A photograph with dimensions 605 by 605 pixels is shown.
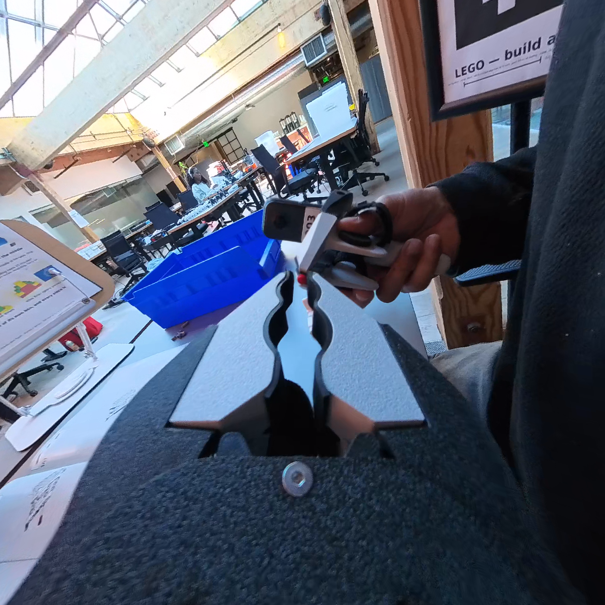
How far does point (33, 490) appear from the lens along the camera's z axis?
284 millimetres

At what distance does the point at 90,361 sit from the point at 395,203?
701 millimetres

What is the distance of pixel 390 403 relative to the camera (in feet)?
0.224

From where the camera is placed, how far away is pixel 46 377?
2885 millimetres

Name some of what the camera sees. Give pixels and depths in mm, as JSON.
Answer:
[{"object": "blue bin", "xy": [203, 278], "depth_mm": 457}, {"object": "wooden post", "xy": [463, 148], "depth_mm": 600}, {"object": "instruction sheet stand", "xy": [49, 294], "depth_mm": 452}]

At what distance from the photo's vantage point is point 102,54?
4.321 metres

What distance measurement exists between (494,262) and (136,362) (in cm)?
57.9

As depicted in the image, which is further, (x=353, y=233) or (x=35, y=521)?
(x=35, y=521)

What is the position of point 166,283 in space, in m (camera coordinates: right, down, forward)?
(-0.250, -0.036, 0.467)

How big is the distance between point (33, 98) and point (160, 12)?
3.281 meters

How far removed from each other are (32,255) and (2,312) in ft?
0.390

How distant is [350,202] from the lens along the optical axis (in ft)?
0.731

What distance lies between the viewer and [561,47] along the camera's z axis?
0.140 m

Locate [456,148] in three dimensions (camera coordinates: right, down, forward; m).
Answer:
(0.364, -0.366, 0.602)

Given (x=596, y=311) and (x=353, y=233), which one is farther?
(x=353, y=233)

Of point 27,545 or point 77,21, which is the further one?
point 77,21

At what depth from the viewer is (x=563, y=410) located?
0.143 meters

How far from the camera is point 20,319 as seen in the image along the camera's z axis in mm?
415
